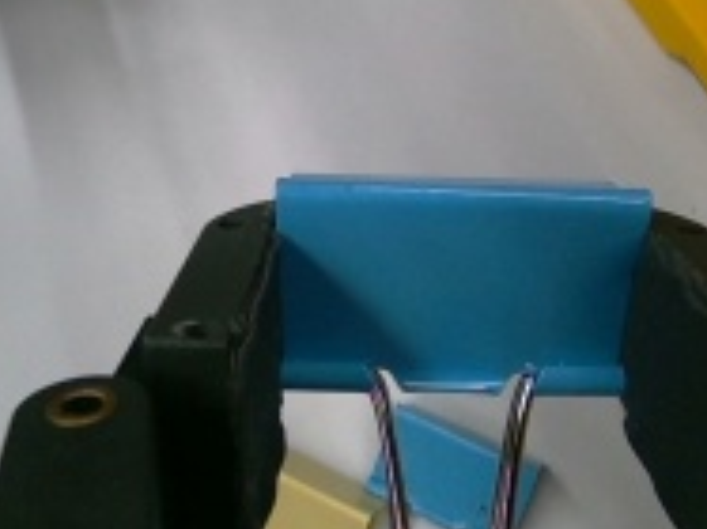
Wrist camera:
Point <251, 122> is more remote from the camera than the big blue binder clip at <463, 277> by 20 cm.
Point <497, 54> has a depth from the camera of 28 cm.
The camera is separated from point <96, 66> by 31 cm.
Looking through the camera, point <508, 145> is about 27 cm away.
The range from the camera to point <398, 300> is 9 cm.
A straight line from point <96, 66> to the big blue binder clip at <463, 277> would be 26 cm long.
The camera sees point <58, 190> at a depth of 29 cm.
